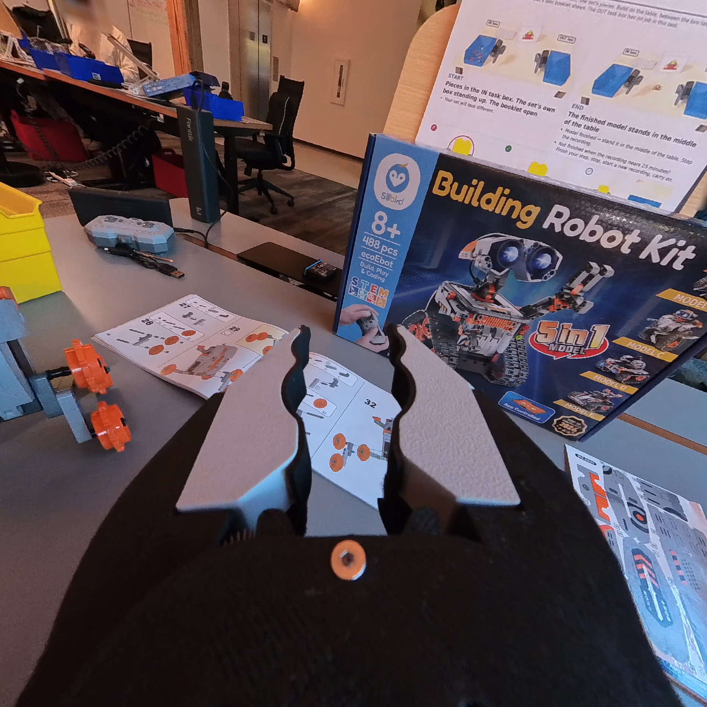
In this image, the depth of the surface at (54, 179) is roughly 2377mm.
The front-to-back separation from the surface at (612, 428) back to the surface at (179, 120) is 131mm.
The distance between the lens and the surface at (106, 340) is 308mm.
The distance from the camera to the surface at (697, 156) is 288mm.
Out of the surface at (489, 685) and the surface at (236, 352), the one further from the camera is the surface at (236, 352).
